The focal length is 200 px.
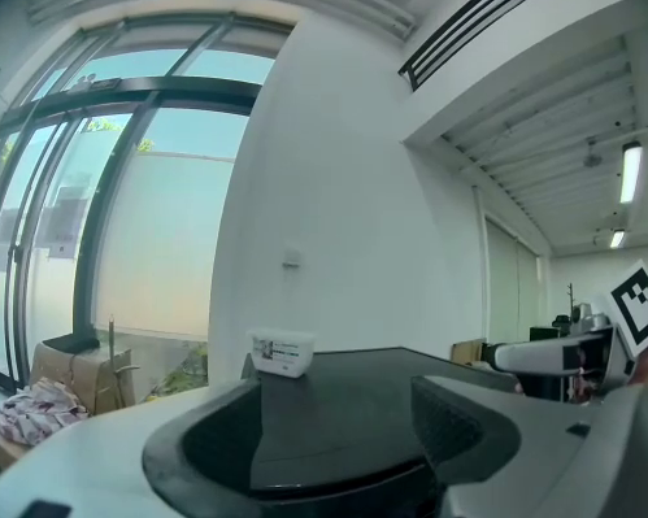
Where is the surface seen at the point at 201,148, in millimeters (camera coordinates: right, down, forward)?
(-952, -874, 1332)

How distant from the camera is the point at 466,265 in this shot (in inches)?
64.02

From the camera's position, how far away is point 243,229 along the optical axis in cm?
98.4

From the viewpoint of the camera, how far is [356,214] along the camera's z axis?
4.061 ft

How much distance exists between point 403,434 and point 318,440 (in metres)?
0.116

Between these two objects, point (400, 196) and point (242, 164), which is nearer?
point (242, 164)

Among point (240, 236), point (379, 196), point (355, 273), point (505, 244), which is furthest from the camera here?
point (505, 244)

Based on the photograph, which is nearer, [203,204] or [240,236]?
[240,236]

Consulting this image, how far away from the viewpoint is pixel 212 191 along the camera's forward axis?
4.234 ft

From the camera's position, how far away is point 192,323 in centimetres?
109.6

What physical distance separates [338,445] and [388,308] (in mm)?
1107

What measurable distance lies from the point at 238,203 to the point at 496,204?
3.062 meters

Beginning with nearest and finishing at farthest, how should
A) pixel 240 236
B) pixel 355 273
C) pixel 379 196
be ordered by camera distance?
pixel 240 236 → pixel 355 273 → pixel 379 196

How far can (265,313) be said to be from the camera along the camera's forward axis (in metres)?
0.947

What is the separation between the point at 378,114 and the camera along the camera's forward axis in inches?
59.77

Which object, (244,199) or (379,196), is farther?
(379,196)

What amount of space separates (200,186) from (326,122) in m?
0.998

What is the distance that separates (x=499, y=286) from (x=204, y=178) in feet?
11.516

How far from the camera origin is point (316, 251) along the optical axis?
110.0cm

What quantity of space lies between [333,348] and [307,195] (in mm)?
898

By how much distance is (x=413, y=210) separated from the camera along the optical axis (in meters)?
1.444

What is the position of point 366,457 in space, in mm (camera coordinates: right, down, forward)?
(45, 226, 155)

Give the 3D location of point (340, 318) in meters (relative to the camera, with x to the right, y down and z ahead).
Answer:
(0.094, 0.341, 1.077)
